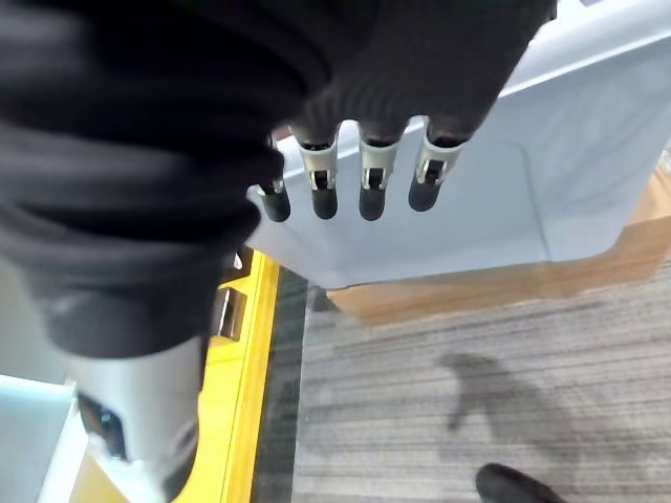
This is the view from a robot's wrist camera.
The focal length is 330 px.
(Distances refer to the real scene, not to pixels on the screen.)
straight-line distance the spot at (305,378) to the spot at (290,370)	3.8 cm
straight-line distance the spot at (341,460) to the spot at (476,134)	59.7 cm
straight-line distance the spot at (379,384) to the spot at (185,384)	62.3 cm
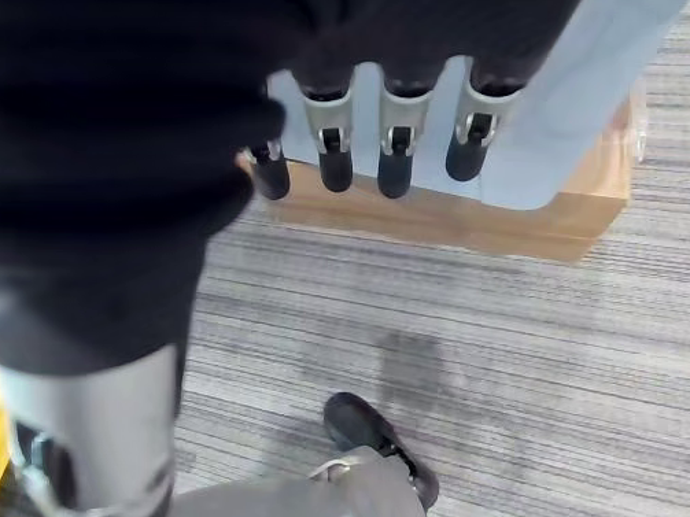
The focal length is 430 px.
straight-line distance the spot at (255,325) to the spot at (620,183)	52.2 cm
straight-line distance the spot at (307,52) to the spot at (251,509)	21.1 cm
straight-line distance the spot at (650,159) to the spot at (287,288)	58.5 cm
